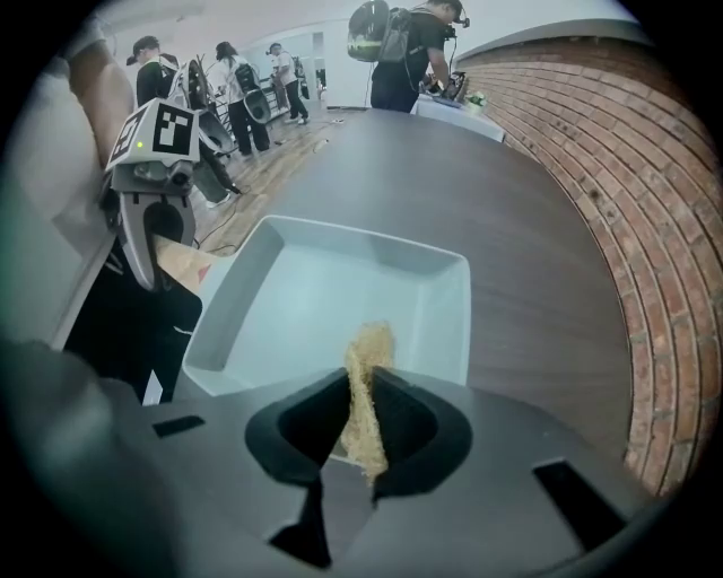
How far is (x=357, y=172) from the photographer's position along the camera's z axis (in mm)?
252

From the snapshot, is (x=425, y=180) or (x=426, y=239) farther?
(x=425, y=180)

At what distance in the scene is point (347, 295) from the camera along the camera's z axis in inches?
6.04

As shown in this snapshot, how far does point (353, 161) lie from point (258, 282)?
0.26 metres

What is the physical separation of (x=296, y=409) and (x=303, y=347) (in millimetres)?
74

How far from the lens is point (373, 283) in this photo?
15.8 cm

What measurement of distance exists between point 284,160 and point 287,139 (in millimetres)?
883

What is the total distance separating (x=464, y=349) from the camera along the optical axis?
101mm

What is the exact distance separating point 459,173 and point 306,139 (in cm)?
292.9

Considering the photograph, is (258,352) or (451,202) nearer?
(258,352)

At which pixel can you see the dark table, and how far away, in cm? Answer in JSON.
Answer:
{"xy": [452, 186], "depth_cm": 24.4}

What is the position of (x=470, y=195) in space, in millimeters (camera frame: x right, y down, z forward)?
(184, -150, 235)

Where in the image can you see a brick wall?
[599,203]

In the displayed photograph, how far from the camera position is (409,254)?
0.467 feet

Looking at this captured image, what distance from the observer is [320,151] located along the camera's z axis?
0.964 feet

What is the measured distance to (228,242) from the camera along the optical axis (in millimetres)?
1240

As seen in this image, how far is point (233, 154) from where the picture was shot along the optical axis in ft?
6.93

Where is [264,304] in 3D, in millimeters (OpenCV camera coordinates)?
(-90, 17, 149)

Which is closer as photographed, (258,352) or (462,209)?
(258,352)
